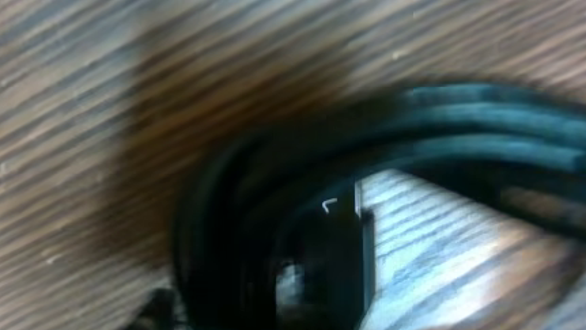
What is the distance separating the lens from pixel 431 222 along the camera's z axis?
11.1 cm

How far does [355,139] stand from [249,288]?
0.137ft

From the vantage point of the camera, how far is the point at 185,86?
0.303ft

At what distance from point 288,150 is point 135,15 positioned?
0.043 m

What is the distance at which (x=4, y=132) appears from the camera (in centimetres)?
8.9

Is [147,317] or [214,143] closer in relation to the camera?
[147,317]

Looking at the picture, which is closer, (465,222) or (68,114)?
(68,114)

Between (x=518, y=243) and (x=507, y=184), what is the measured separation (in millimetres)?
18

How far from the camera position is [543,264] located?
0.389 ft

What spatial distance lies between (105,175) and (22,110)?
22 millimetres

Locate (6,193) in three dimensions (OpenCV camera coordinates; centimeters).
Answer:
(-6.5, 0.7, 9.3)

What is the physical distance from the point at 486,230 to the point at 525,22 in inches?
1.91

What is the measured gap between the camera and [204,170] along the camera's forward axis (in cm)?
9.8

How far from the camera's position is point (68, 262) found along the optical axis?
0.329 ft

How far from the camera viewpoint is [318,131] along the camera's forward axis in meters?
0.097

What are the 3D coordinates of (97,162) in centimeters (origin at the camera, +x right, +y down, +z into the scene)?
(-4.4, -0.1, 9.4)

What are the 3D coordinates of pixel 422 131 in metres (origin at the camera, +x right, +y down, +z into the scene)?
(0.028, -0.007, 0.099)

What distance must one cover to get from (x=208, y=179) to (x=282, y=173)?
0.016 metres

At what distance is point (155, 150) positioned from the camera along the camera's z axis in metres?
0.095

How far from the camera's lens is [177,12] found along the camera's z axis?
88 mm
